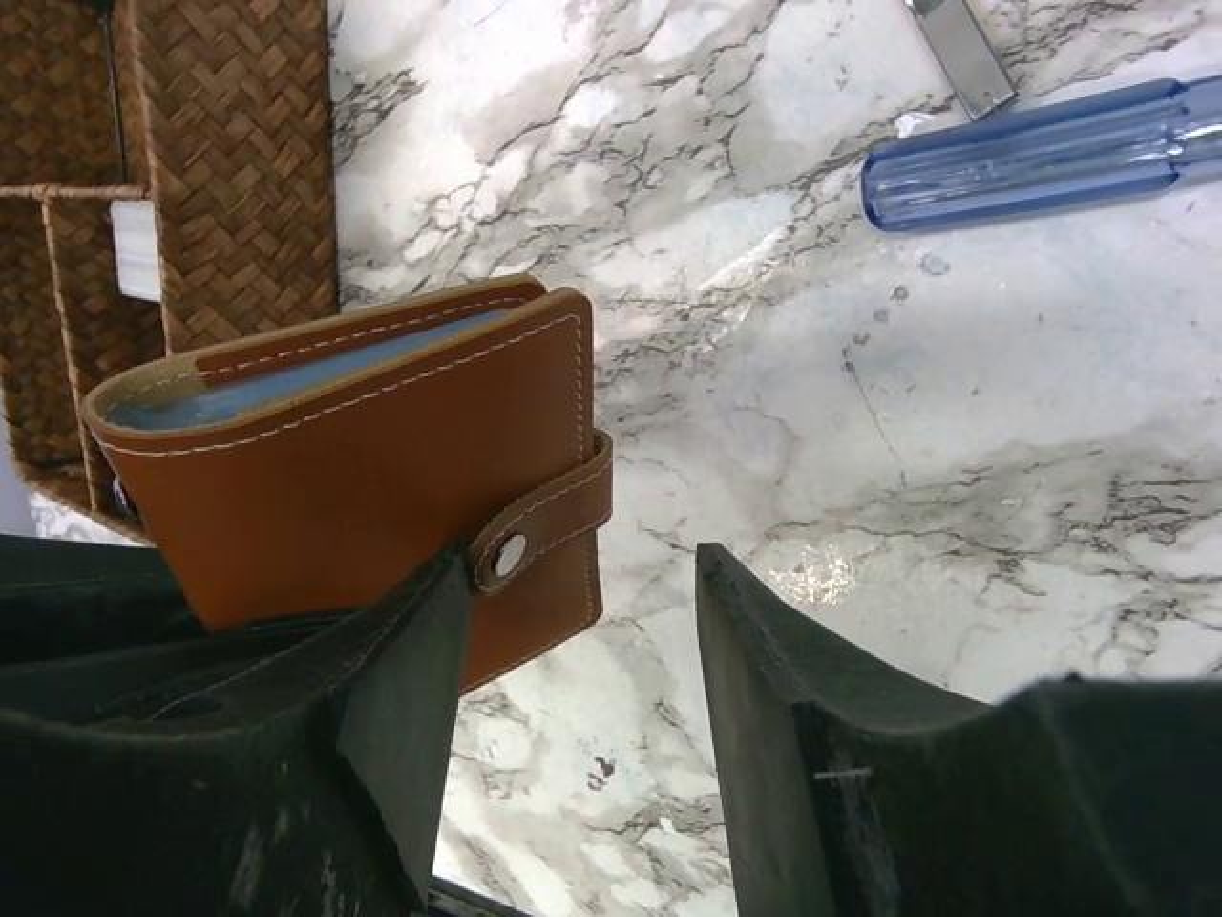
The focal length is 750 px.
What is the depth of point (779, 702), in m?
0.07
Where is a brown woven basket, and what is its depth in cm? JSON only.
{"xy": [218, 77], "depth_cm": 28.2}
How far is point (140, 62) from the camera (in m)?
0.26
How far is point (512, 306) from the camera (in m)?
0.13
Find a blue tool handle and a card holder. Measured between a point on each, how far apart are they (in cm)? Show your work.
Blue tool handle: at (1117, 144), depth ≈ 16.1 cm
Card holder: at (298, 463), depth ≈ 11.4 cm
Difference across the image ≈ 17.2 cm
Depth difference = 16.1 - 11.4 = 4.7 cm
Total distance = sqrt(difference across the image^2 + depth difference^2) = sqrt(17.2^2 + 4.7^2) = 17.8 cm
